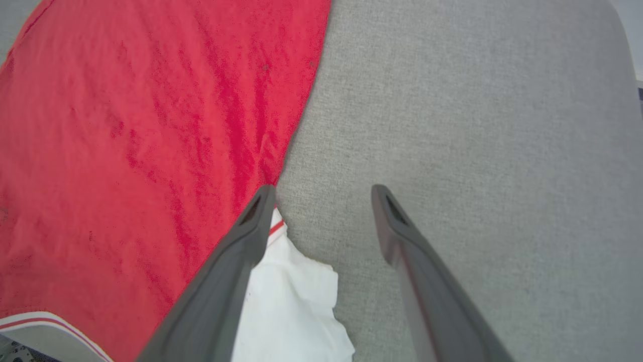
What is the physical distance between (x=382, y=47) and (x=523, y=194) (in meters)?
0.176

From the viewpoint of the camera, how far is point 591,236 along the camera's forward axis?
0.620 feet

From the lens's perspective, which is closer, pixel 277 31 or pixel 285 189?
pixel 285 189

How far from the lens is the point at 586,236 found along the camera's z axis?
18.9 cm

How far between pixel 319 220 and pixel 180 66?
190mm

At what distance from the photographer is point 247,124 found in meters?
0.207

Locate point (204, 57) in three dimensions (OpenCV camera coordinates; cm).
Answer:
(-10.7, -11.2, 22.2)

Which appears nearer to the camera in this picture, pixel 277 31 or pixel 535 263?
pixel 535 263

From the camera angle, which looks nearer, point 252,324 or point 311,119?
point 252,324

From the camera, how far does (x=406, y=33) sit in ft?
0.742

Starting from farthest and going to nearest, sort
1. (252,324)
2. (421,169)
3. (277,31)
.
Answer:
(277,31)
(421,169)
(252,324)

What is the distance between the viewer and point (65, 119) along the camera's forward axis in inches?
8.49

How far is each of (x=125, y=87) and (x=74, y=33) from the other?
101 mm

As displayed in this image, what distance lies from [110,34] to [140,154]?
0.454ft

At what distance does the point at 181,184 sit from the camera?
0.200 meters

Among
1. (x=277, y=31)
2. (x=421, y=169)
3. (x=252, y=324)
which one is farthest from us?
(x=277, y=31)

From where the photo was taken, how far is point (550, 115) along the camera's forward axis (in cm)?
21.0

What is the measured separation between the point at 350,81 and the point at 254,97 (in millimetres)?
85

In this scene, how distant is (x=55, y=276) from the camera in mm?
198

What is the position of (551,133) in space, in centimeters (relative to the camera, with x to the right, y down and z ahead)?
(20.3, -4.0, 20.6)

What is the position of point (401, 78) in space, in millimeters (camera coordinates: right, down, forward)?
(72, -89, 215)

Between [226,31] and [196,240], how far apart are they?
192 mm

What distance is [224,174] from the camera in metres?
0.200
